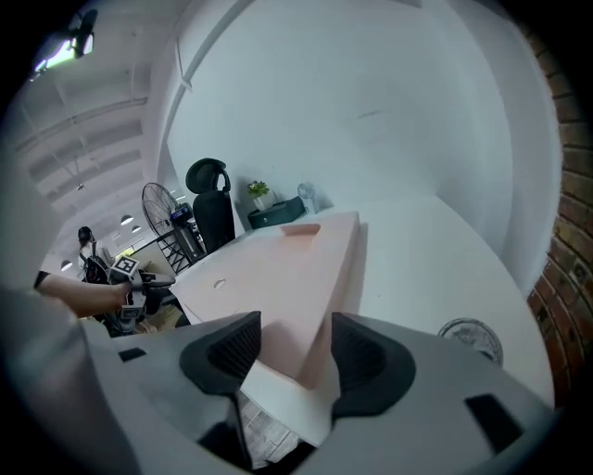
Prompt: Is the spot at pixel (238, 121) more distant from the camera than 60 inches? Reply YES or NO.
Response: NO

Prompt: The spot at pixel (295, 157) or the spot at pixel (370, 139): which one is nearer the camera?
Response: the spot at pixel (370, 139)

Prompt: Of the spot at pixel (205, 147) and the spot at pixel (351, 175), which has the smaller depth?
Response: the spot at pixel (351, 175)

